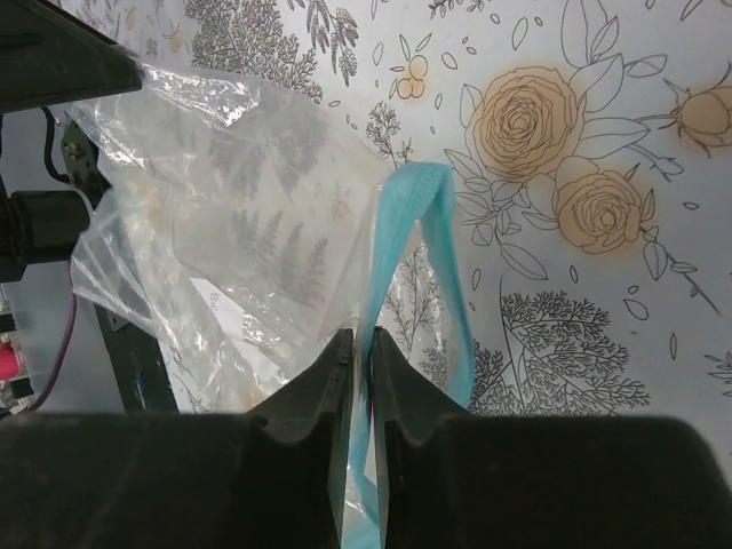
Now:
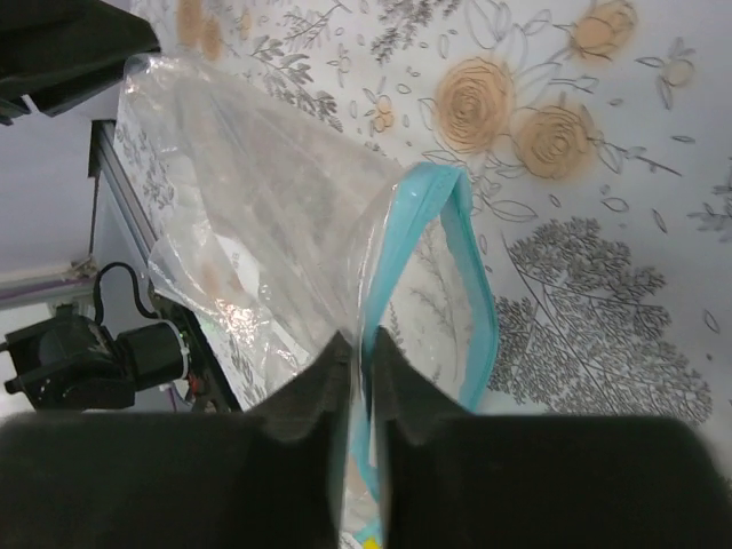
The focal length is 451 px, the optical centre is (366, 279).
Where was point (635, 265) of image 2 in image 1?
[627, 375]
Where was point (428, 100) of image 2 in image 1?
[475, 90]
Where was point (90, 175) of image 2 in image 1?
out of view
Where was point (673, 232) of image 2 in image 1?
[681, 363]
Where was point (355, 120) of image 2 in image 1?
[375, 68]
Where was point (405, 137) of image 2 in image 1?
[430, 120]
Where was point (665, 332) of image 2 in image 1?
hidden
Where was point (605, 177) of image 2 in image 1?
[639, 277]
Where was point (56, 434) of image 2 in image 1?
on the gripper
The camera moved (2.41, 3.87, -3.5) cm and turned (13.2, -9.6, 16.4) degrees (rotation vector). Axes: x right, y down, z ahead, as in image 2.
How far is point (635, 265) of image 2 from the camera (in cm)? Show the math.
Same point in image 1: (627, 375)
Lens distortion: small
Corrected for the turn = (627, 375) rotated by (-13.2, 9.6, -16.4) degrees = (799, 402)
Disparity in x = 799 - 635 = 164 px
Pixels from centre = 799 - 366 = 433 px
Depth = (focal length * move right - pixels from centre * move ahead) / disparity = (451 * 2.41 - 433 * (-3.5)) / 164 = (1086.91 - (-1515.5)) / 164 = 2602.41 / 164 = 15.9 cm
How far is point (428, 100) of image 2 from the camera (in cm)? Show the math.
Same point in image 1: (475, 90)
Lens distortion: small
Corrected for the turn = (475, 90) rotated by (-13.2, 9.6, -16.4) degrees = (504, 164)
Disparity in x = 504 - 428 = 76 px
Pixels from centre = 504 - 366 = 138 px
Depth = (focal length * move right - pixels from centre * move ahead) / disparity = (451 * 2.41 - 138 * (-3.5)) / 76 = (1086.91 - (-483)) / 76 = 1569.91 / 76 = 20.7 cm
